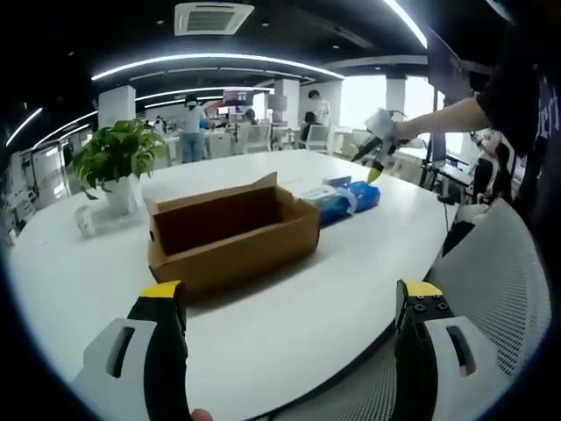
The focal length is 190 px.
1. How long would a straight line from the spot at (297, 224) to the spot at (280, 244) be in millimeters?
approximately 44 mm
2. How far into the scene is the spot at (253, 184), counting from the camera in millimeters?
approximately 558 mm
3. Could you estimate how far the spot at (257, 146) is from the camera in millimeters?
approximately 3053 mm
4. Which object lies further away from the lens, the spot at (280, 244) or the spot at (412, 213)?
the spot at (412, 213)
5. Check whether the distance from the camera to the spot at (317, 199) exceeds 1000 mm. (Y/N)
N
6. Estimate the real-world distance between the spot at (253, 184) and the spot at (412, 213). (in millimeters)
approximately 522 mm
